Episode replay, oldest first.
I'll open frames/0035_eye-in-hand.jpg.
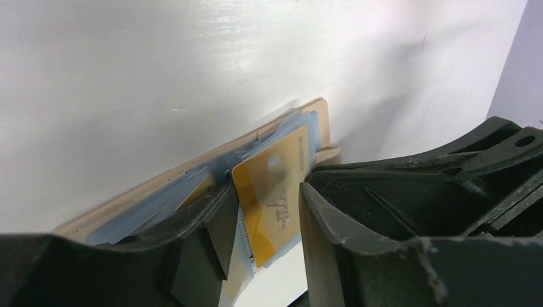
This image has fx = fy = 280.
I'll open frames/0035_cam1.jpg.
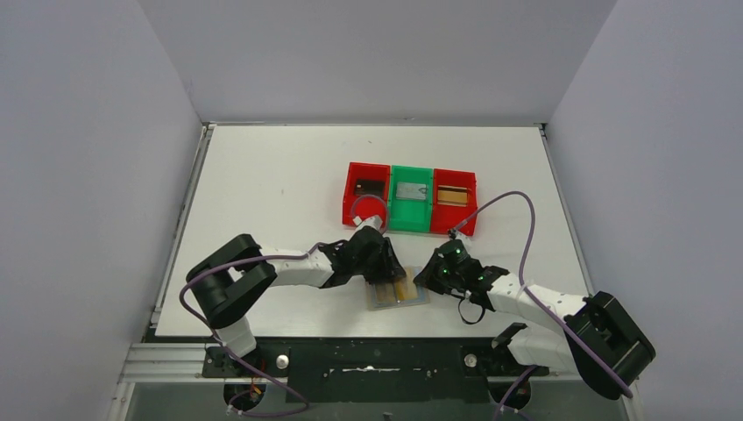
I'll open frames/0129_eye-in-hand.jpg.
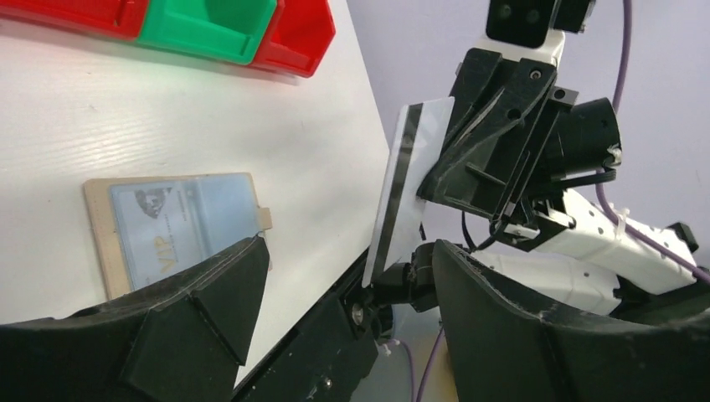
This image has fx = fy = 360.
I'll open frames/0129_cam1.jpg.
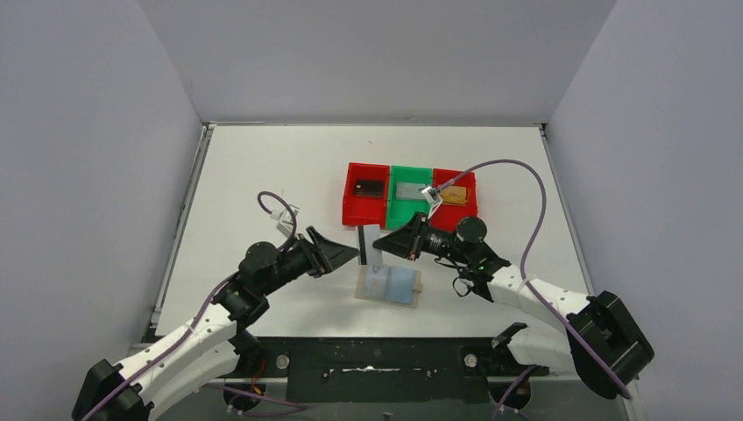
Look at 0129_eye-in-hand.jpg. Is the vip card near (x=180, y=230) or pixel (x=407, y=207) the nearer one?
Pixel (x=407, y=207).
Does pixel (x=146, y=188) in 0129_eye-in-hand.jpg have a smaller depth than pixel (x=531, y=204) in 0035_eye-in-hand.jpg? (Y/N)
N.
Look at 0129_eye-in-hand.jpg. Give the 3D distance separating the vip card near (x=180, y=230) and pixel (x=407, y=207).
20.4 centimetres.
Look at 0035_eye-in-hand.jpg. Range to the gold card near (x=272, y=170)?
16.3 centimetres.
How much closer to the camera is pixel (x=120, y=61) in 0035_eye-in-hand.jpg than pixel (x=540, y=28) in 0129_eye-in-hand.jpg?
12.8 centimetres.
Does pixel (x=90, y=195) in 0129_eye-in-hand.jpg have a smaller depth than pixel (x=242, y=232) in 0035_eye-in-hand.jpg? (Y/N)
N.
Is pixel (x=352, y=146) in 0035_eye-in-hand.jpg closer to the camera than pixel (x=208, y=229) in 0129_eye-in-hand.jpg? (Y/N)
Y.
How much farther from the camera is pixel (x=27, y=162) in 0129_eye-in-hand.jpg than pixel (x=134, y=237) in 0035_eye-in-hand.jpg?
13.8 centimetres.
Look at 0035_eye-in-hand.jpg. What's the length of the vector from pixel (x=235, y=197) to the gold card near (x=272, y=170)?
3.2 centimetres.
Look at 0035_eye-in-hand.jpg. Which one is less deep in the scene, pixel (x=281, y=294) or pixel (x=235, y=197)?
Pixel (x=235, y=197).
